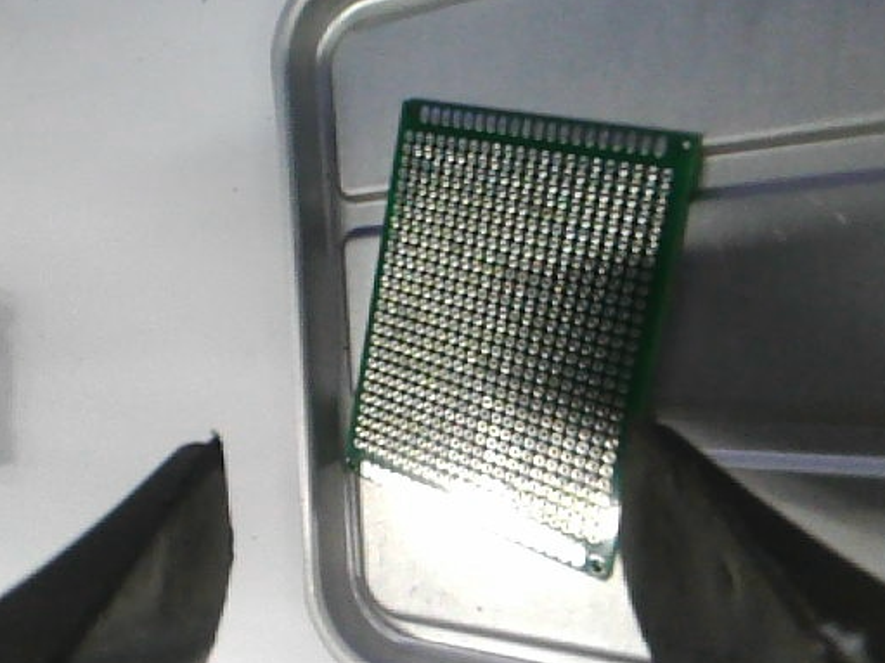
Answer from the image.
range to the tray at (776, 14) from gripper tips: 0.09 meters
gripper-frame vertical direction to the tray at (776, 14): up
